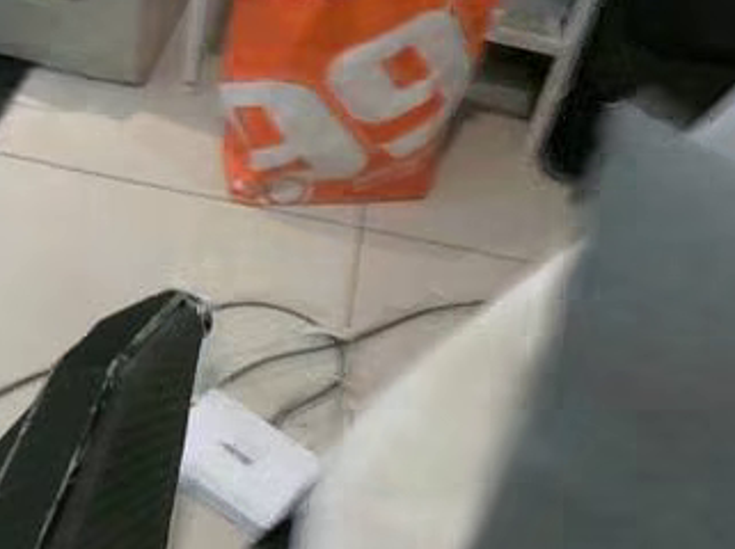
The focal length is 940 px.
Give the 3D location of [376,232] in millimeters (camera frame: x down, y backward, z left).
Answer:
(-56, -1221, -13)

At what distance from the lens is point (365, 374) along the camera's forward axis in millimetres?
1065

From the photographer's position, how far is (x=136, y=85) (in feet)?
4.307

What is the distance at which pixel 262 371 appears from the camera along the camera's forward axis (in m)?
1.039

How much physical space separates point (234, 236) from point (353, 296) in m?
0.165

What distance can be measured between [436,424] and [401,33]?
0.632 meters

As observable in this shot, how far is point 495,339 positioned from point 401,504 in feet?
0.418

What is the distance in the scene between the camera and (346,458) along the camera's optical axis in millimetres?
564

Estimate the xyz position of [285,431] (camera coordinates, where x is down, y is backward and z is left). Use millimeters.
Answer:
(163, -996, 85)

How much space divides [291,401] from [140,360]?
0.937 m

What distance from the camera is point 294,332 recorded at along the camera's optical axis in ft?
3.558

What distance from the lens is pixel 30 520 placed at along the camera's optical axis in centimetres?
7.4

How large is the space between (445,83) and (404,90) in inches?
2.54

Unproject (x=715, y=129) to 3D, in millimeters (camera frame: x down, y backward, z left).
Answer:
(-92, -578, -221)

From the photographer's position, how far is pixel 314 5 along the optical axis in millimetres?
1027

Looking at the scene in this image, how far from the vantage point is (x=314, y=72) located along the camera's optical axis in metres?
1.073

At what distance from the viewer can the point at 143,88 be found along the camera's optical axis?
4.316 ft
